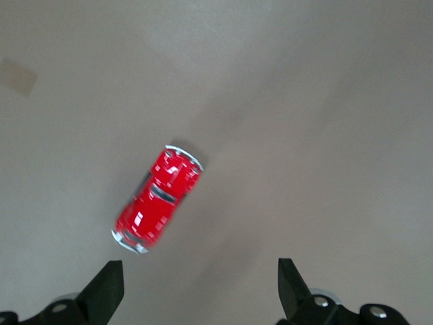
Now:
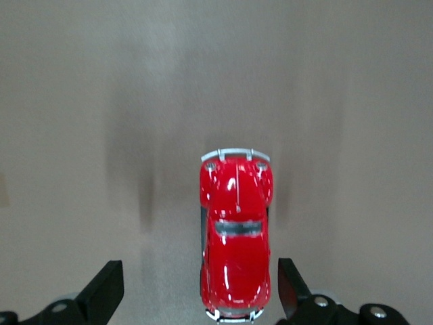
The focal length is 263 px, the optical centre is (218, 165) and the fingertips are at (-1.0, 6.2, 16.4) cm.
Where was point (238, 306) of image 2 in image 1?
[137, 237]
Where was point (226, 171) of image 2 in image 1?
[175, 161]
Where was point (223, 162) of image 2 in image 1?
[177, 155]
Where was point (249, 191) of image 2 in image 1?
[181, 180]
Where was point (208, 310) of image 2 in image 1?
[115, 231]
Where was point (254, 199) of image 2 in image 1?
[180, 185]
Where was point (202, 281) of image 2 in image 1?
[124, 212]
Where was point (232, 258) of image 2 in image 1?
[150, 209]
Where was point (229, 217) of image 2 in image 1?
[161, 186]
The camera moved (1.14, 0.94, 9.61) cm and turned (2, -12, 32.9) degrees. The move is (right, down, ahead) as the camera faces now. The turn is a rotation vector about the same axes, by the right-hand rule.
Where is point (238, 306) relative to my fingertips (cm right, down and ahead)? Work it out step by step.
Same point in image 1: (137, 237)
Lens distortion: small
Corrected for the turn = (137, 237) rotated by (-2, 12, -32.9) degrees = (244, 262)
Parallax in y = 262 − 306 = -44 px
Pixels from centre = 262 − 165 = 97 px
Depth = (focal length × move down − pixels from centre × move ahead) / parallax = (263 × 0.94 − 97 × 9.61) / (-44) = (247.22 − 932.17) / (-44) = -684.95 / (-44) = 15.6 cm
Right of the camera = (x − centre x) × depth / focal length = (238 − 218) × 15.6 / 263 = 1.2 cm
Down from the camera = (y − centre y) × depth / focal length = (306 − 165) × 15.6 / 263 = 8.4 cm
From the fingertips = (right, down, depth) − fingertips = (1.2, 8.4, 15.6) − (-1.0, 6.2, 16.4) = (2.2, 2.2, -0.8) cm
Between the fingers? no
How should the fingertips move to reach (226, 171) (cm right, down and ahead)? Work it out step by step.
Same point in image 1: (175, 161)
Lens distortion: small
Corrected for the turn = (175, 161) rotated by (-2, 12, -32.9) degrees = (235, 178)
Parallax in x = 235 − 226 = 9 px, too small to triangulate
Estimated depth ≈ 15.0 cm
Right of the camera = (x − centre x) × depth / focal length = (226 − 218) × 15.0 / 263 = 0.5 cm
Down from the camera = (y − centre y) × depth / focal length = (171 − 165) × 15.0 / 263 = 0.3 cm
From the fingertips = (right, down, depth) − fingertips = (0.5, 0.3, 15.0) − (-1.0, 6.2, 16.4) = (1.5, -5.9, -1.4) cm
Between the fingers? no
